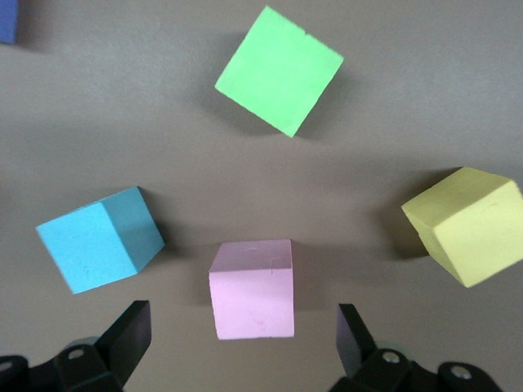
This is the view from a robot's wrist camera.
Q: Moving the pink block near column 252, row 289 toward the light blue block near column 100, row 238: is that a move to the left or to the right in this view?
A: left
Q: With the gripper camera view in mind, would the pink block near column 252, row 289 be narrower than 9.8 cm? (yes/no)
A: yes
